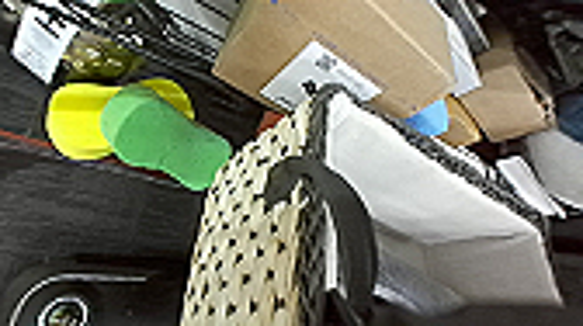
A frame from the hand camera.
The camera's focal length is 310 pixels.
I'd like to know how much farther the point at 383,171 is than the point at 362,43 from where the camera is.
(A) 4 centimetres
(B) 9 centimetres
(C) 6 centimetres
B
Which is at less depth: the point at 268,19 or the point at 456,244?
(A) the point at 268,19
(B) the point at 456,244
A
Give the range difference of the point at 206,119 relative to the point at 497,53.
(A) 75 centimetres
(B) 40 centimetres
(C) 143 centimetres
B
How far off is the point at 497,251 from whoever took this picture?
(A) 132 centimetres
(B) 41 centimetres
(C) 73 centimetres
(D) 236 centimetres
B
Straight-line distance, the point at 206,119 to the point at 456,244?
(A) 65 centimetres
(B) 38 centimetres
A
